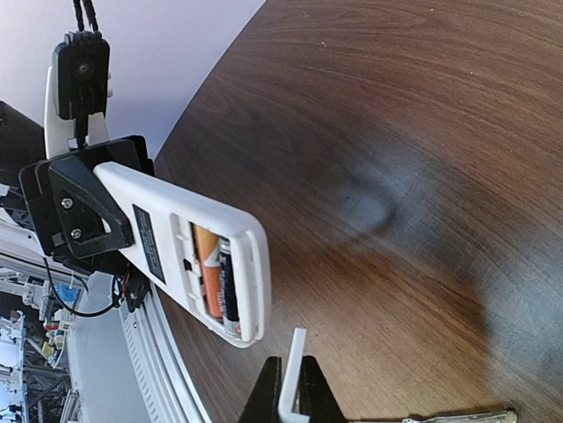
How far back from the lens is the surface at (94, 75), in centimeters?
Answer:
14 centimeters.
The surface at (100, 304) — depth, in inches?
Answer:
22 inches.
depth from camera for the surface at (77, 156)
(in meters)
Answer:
0.16 meters.
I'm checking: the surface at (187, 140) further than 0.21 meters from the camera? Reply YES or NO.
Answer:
YES.
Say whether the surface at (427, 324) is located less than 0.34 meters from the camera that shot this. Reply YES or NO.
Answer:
YES.
